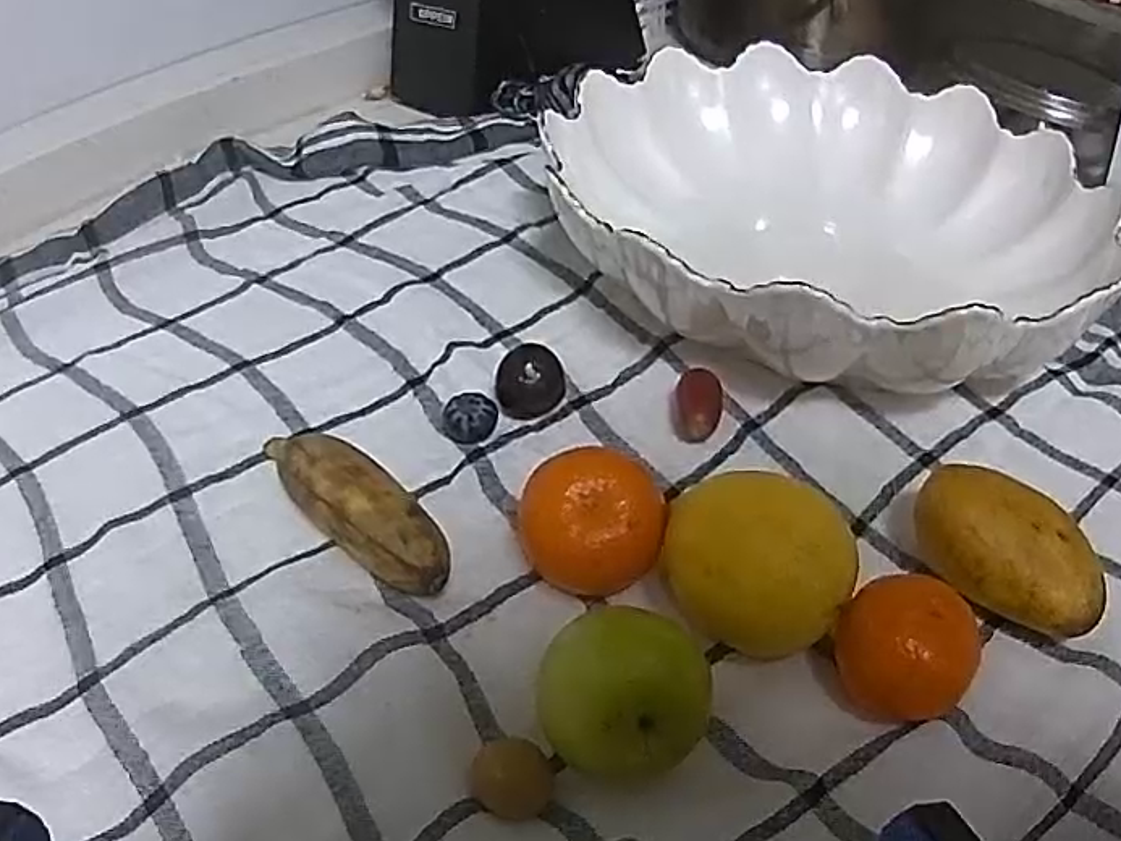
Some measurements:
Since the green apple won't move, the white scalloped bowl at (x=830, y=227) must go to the left in the image to meet it.
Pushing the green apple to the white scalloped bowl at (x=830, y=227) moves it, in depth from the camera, farther
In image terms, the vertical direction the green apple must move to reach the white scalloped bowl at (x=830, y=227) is up.
